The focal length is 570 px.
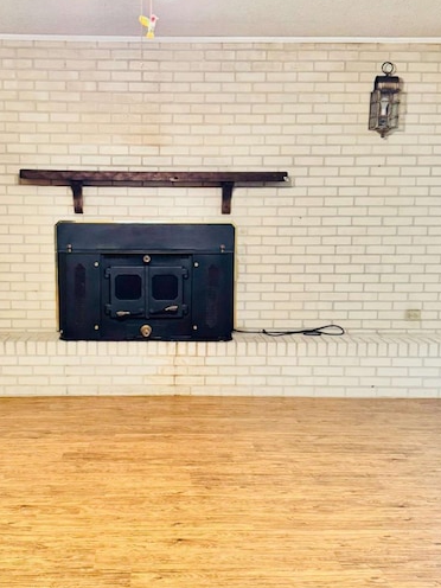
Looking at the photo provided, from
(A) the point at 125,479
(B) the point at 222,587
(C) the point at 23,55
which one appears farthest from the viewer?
(C) the point at 23,55

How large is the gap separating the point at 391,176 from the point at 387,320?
3.46 ft

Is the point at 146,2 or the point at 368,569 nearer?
the point at 368,569

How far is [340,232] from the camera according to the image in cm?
427

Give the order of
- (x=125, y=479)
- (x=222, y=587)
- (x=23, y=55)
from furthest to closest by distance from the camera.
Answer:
(x=23, y=55) → (x=125, y=479) → (x=222, y=587)

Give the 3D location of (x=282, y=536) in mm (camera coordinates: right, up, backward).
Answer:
(254, -1008, -2399)

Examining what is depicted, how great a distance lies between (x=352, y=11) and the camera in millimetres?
3512

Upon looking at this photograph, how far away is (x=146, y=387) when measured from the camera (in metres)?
4.04

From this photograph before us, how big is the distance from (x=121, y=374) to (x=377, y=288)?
1.98m

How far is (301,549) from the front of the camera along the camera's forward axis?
232 cm

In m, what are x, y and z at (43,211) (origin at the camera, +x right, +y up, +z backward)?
(-1.28, 0.59, -4.05)

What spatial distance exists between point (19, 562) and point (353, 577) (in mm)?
1259

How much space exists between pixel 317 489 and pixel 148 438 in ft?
3.36

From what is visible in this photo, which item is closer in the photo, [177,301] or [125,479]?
[125,479]

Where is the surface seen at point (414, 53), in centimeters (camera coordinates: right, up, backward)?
(134, 167, -417)

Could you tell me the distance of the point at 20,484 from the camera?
271 cm

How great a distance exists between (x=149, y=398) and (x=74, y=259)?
113 centimetres

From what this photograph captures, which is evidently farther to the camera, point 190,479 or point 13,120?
point 13,120

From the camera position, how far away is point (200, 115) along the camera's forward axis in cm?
409

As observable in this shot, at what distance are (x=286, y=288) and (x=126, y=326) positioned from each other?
3.96ft

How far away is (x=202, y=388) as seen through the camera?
160 inches

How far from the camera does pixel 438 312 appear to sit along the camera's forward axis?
4419 millimetres

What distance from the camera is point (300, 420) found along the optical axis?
3691 mm
